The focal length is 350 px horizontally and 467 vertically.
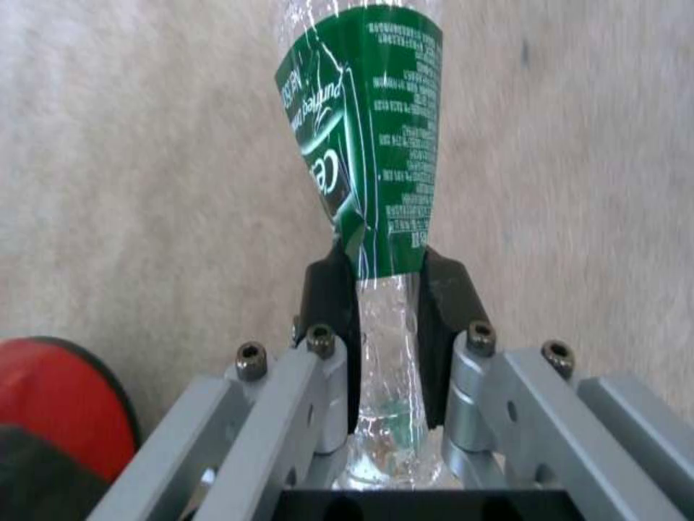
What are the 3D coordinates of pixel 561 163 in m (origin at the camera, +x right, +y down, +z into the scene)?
(0.192, -0.067, 0.310)

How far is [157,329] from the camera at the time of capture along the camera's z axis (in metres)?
0.43

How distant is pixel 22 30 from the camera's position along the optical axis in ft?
1.90

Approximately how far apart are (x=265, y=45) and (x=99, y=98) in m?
0.27

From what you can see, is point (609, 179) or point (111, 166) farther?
point (111, 166)

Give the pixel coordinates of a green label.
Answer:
[369,145]

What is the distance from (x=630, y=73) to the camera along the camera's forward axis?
303 millimetres

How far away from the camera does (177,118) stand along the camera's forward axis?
454 millimetres

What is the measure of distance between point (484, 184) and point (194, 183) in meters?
0.34

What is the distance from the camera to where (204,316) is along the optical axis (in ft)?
1.34

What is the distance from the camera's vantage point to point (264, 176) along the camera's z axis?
1.322 feet

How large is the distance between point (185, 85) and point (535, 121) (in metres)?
0.41

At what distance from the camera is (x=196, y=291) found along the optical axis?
41.5 cm

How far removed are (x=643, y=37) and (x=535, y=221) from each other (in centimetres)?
15.0

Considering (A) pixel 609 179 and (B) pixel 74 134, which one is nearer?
(A) pixel 609 179

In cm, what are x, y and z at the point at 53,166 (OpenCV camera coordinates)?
(-43.0, -10.9, 51.7)

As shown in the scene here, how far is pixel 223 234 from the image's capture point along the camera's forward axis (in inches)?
16.23
